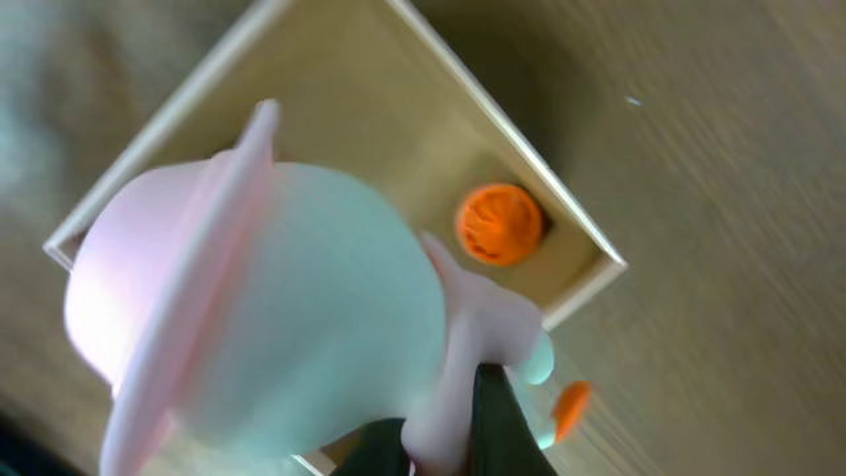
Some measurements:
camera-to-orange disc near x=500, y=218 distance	27 cm
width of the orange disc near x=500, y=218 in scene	5 cm
